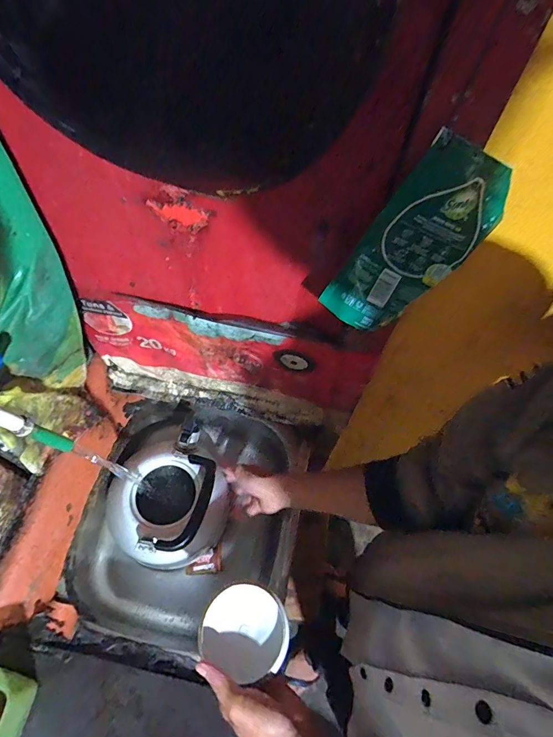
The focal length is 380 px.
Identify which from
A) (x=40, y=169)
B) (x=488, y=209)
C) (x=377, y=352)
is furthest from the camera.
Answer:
(x=377, y=352)

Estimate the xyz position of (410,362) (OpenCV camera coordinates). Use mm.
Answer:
(217, -9, 615)

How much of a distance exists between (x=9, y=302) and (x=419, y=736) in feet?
2.048

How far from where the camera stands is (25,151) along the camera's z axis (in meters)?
0.398

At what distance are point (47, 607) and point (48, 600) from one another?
0.036 ft

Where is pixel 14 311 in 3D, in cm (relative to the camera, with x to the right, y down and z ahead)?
(-33.0, -7.2, 47.8)

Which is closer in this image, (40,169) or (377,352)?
(40,169)

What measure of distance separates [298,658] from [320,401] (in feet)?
3.160

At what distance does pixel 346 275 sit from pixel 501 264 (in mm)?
187

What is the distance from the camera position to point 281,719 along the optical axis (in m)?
0.409

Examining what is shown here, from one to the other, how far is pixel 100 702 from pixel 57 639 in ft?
0.349

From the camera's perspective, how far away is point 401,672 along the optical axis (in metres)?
0.380

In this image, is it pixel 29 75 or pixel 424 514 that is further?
pixel 424 514

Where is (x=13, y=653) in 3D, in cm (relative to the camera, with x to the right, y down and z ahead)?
(-38.4, 41.5, 55.3)

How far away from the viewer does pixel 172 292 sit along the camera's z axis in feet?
1.758

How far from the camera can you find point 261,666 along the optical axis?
1.509 ft

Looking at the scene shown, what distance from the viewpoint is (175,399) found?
0.777 metres

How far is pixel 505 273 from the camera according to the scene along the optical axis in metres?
0.434

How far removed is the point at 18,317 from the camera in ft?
1.584

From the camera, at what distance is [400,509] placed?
1.513 feet

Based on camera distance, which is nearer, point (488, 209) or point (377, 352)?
point (488, 209)

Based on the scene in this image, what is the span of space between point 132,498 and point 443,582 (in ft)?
1.652

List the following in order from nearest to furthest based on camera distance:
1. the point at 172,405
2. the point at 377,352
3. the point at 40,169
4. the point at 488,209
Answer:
the point at 488,209 < the point at 40,169 < the point at 377,352 < the point at 172,405
